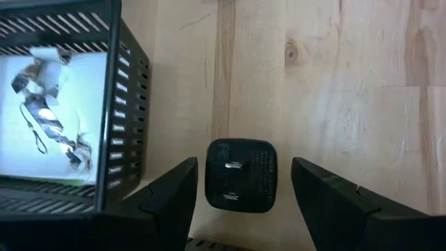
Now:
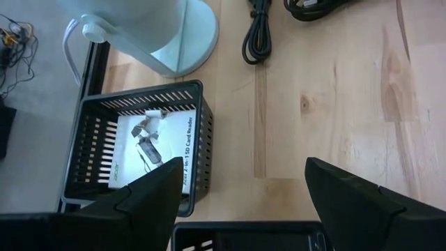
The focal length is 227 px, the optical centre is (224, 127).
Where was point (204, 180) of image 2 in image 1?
[134, 165]
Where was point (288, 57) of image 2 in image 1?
out of view
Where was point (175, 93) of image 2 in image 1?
[76, 17]
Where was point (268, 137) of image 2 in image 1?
[234, 101]
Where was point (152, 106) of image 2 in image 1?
[44, 41]
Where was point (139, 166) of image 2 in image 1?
[27, 141]
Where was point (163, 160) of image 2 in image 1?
[66, 134]
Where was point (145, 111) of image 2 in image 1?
[32, 50]
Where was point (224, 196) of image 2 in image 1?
hidden
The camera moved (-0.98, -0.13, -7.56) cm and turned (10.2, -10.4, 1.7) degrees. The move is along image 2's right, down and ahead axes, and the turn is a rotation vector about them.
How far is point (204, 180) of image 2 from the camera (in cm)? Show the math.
Same point in image 1: (134, 165)
Lens distortion: small
Corrected for the turn = (134, 165) rotated by (-10.2, 10.4, -1.7) degrees = (178, 207)
Parallax in y = 207 - 180 = 27 px
Pixels from centre = 207 - 127 = 80 px
Depth = (focal length * move down - pixels from centre * move ahead) / parallax = (227 * (-0.13) - 80 * (-7.56)) / 27 = (-29.51 - (-604.8)) / 27 = 575.29 / 27 = 21.3 cm
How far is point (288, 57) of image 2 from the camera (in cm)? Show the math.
Same point in image 1: out of view, so can't triangulate
Depth: about 22.6 cm
